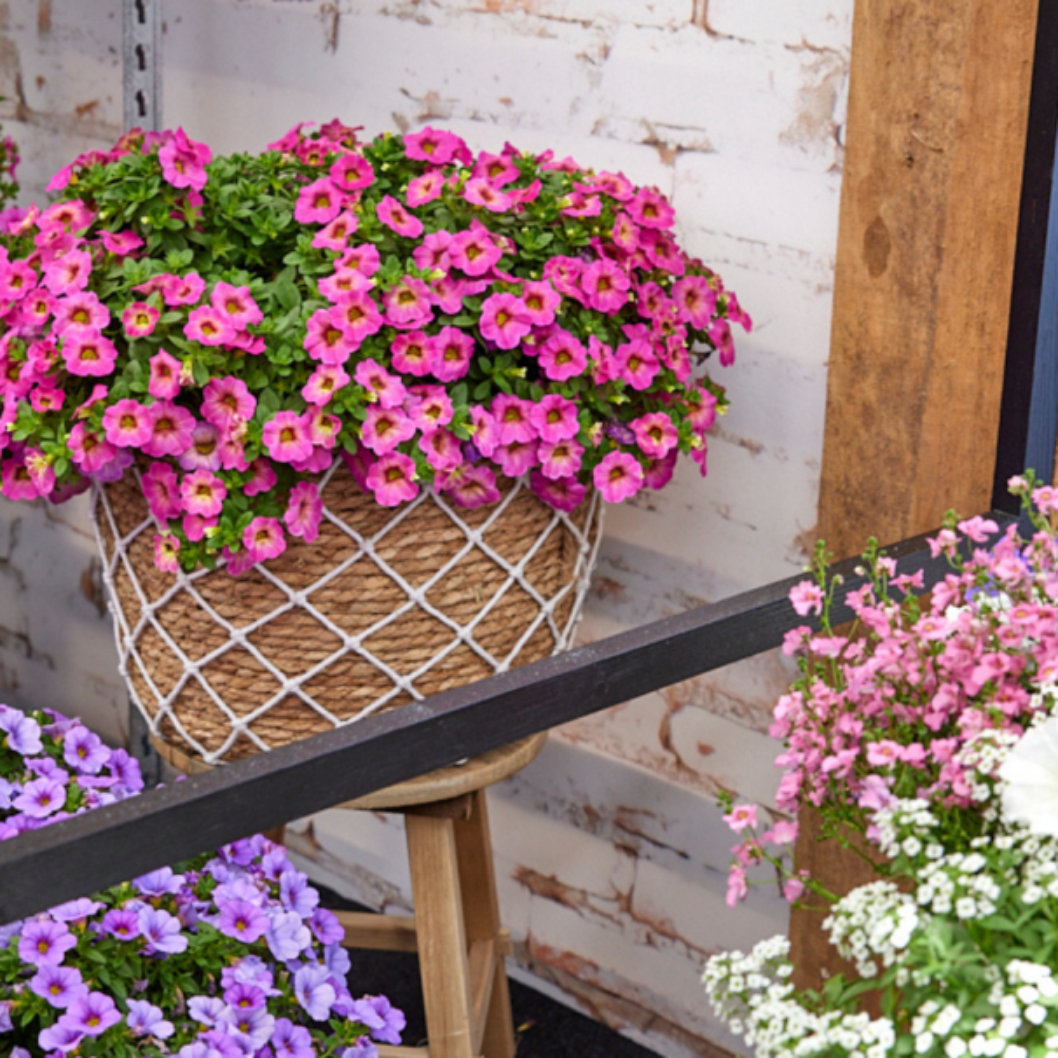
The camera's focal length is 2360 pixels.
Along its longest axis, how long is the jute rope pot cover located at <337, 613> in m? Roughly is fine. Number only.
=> 0.3
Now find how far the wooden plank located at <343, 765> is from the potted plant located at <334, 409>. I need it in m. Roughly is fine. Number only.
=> 0.3
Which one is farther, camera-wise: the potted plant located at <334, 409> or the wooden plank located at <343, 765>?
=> potted plant
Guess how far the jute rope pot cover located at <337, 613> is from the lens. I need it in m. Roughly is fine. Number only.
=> 1.6
